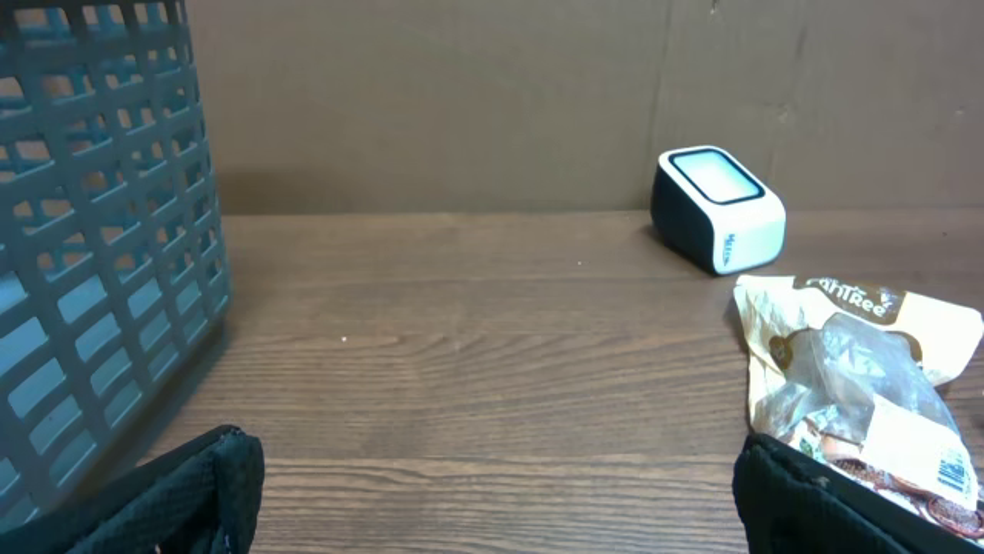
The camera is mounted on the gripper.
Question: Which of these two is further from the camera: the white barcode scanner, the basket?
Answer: the white barcode scanner

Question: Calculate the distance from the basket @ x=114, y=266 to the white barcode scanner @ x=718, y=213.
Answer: approximately 45.2 cm

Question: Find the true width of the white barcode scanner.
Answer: approximately 14.0 cm

